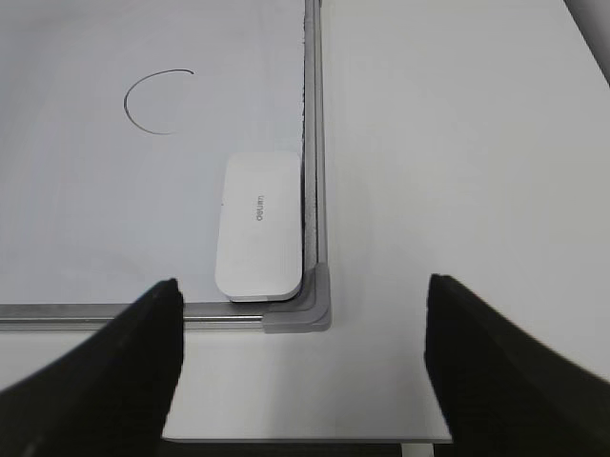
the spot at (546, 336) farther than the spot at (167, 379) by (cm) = 21.8
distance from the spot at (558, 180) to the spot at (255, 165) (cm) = 25.6
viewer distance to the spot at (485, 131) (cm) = 43.6
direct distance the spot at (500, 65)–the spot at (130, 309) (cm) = 48.7
